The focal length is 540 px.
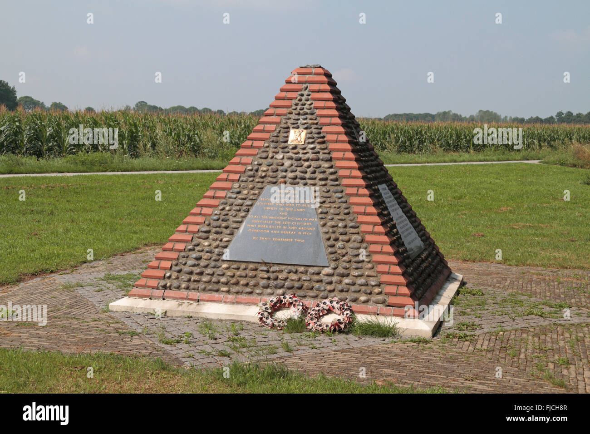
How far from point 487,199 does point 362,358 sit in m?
15.9

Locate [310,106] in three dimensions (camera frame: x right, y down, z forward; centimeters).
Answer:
(24, -171, 840)

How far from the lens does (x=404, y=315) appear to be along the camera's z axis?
7.36 meters

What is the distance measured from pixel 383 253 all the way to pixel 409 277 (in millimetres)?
554

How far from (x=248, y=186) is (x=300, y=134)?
1.13 meters

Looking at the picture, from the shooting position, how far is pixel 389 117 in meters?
42.3

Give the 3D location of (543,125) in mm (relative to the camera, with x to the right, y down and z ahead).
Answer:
(21467, -7876, 46656)

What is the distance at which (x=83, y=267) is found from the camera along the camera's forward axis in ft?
35.9

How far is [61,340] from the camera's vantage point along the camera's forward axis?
6691 mm

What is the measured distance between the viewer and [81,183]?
20.3 meters

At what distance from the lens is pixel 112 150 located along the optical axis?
92.5 feet

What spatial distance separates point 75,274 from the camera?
10.3 meters

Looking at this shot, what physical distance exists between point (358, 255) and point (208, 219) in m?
2.39

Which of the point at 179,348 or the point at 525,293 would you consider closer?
the point at 179,348

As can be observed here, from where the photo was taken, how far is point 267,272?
315 inches

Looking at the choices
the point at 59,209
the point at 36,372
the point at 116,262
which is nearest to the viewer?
the point at 36,372

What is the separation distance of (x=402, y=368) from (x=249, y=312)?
2572mm

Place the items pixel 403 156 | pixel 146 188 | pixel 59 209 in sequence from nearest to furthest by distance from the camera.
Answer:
pixel 59 209 → pixel 146 188 → pixel 403 156

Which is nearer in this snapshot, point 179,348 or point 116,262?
point 179,348

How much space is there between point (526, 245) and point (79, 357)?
442 inches

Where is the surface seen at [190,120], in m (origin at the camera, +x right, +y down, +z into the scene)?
(-6.22, -5.73, 32.19)

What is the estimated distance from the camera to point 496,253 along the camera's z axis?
41.1 ft

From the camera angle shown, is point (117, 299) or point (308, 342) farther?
point (117, 299)
